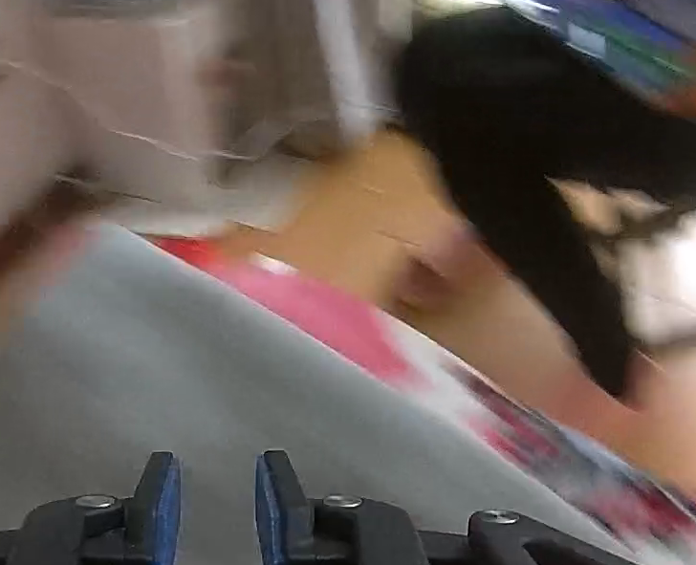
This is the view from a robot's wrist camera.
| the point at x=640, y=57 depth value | 57 cm |
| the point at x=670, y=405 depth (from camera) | 84 cm |
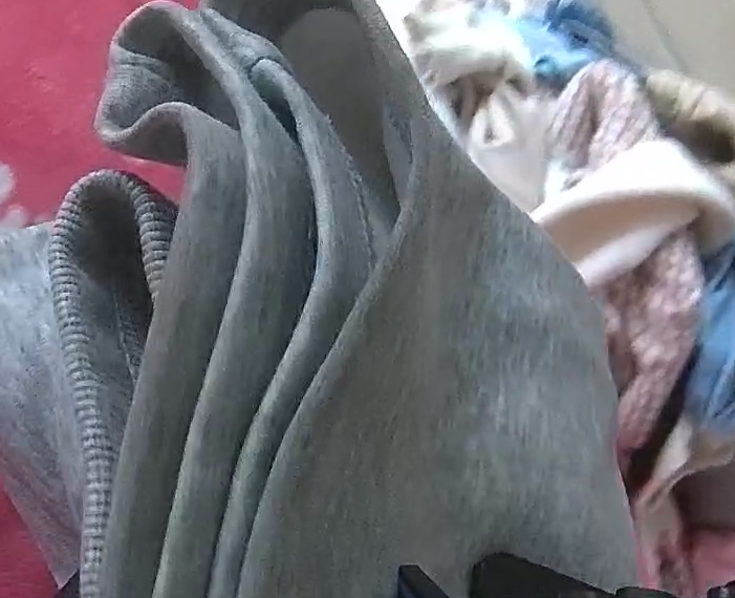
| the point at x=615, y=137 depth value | 59 cm |
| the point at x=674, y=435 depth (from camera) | 61 cm |
